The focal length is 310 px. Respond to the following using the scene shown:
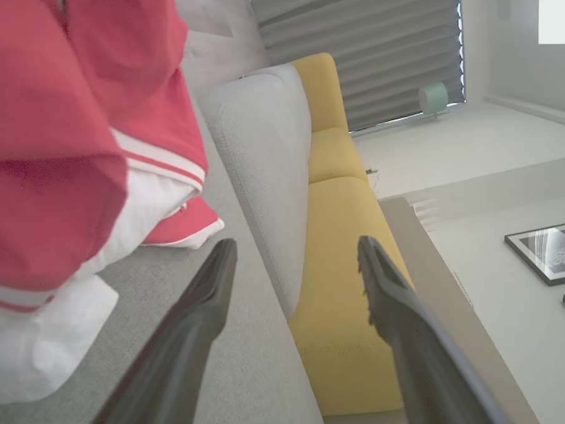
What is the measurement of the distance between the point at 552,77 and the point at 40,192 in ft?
11.450

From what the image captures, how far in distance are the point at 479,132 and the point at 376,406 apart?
101.42 inches

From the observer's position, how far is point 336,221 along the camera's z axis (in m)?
1.263

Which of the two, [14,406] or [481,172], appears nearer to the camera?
[14,406]

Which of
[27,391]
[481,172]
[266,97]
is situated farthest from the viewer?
[481,172]

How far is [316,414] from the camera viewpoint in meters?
0.608

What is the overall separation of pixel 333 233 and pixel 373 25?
3001 millimetres

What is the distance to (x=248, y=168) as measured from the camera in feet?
2.045

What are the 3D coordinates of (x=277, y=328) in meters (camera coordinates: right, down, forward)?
(-0.007, 0.177, 0.456)

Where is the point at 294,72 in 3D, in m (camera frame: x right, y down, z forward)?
(0.099, -1.087, 2.394)

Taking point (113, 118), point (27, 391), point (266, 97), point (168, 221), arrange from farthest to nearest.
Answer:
point (266, 97)
point (168, 221)
point (113, 118)
point (27, 391)

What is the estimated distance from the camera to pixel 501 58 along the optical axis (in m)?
3.049

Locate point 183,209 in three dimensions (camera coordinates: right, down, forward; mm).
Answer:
(-81, -2, 253)

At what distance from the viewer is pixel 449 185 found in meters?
1.918

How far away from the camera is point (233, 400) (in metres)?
0.278

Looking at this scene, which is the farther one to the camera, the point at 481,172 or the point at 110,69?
the point at 481,172

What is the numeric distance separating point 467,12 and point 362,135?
1.628m

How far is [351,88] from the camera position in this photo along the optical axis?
11.591 ft

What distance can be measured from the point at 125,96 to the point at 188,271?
0.156 m

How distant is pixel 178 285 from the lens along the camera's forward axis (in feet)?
0.799

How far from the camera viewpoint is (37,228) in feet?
0.313

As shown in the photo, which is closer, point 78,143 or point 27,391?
point 78,143

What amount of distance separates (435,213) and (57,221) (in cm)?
216.2
